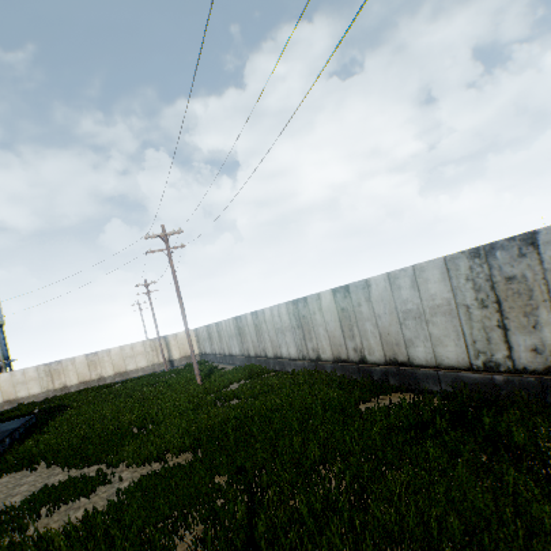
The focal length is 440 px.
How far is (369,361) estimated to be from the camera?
15437mm

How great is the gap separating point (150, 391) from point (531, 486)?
24669 millimetres

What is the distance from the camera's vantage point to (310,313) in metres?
19.1

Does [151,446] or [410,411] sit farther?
[151,446]

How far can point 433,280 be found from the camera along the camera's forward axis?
11.9 m

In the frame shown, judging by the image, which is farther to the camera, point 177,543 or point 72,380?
point 72,380

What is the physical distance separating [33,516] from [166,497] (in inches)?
129

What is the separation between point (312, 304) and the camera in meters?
18.8

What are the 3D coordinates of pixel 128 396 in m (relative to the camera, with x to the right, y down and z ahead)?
(-9.67, 8.04, 27.29)

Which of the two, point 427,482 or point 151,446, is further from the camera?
point 151,446

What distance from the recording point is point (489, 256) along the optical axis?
33.3 ft

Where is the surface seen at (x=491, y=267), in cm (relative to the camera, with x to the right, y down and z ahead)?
(475, -11, 1012)

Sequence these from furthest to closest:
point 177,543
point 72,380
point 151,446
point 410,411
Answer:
point 72,380, point 151,446, point 410,411, point 177,543

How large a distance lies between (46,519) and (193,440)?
4.16 meters

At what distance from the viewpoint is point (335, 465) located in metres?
7.96

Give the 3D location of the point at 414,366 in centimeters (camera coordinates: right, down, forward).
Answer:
(411, 280, 1320)

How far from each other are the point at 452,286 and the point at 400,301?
7.11 ft

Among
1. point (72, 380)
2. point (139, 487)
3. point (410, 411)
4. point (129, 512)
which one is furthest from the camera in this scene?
point (72, 380)

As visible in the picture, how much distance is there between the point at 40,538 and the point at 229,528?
3.81m

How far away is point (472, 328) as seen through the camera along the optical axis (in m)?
10.9

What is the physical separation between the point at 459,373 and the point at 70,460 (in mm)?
12033

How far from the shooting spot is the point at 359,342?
1580 cm

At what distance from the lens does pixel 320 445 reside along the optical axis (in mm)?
9630
